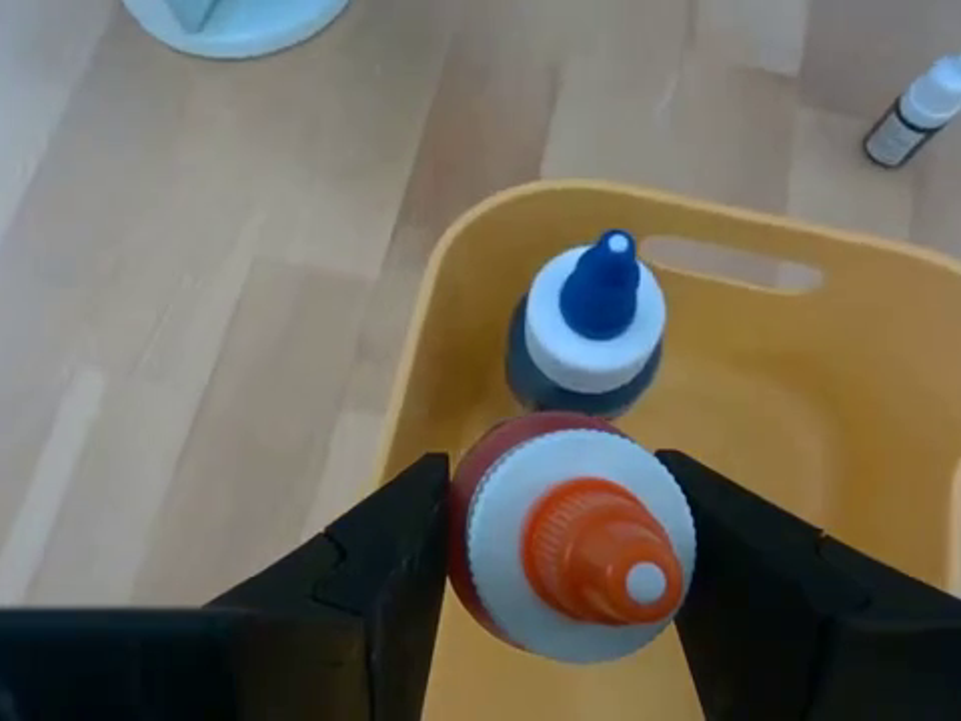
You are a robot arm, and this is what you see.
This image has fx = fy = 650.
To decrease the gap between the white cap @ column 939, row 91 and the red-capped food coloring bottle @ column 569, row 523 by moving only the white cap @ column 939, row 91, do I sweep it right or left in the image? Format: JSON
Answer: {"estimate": "left"}
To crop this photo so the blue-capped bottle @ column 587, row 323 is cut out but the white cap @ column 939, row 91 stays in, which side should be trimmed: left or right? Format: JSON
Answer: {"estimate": "left"}
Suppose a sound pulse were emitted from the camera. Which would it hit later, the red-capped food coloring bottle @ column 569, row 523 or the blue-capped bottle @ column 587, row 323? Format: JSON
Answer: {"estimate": "the blue-capped bottle"}
